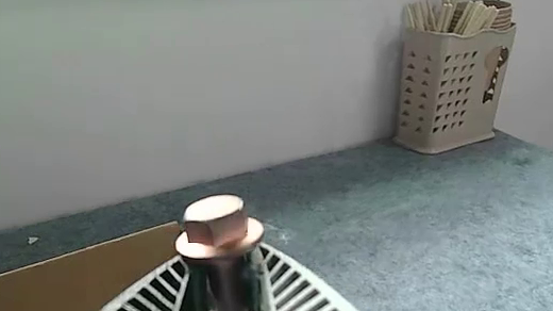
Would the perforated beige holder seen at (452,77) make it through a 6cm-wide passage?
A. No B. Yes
A. No
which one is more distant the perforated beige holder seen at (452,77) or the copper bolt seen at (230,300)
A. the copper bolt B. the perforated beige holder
B. the perforated beige holder
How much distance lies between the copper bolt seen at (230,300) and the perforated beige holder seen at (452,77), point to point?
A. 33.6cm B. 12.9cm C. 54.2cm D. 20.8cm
C. 54.2cm
